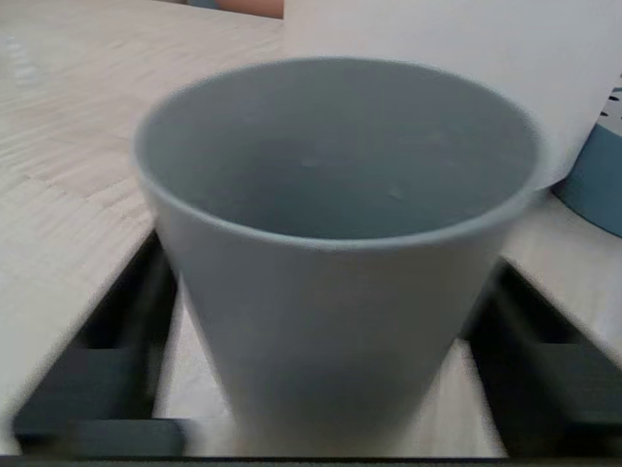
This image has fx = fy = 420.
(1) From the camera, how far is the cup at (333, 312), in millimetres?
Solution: About 74 millimetres.
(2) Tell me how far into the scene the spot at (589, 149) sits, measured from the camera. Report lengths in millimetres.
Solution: About 265 millimetres.
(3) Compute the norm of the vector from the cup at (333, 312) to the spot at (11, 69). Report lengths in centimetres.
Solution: About 52.5 centimetres.
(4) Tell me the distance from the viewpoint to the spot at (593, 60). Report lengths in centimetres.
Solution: About 23.0 centimetres.
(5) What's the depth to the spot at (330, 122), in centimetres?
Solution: About 12.7 centimetres.
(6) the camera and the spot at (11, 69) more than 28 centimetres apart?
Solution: Yes.
